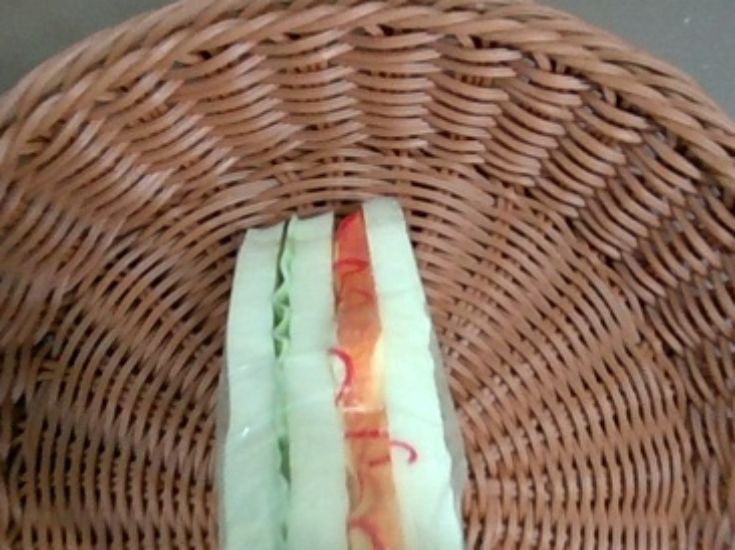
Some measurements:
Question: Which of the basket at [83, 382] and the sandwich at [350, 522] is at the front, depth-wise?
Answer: the sandwich

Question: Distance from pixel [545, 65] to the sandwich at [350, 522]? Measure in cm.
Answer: roughly 13.0 cm

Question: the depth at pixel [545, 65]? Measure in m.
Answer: 0.211 m.

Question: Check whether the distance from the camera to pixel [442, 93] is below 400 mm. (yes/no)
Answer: Yes.

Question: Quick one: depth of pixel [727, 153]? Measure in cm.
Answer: It's roughly 21.2 cm from the lens.

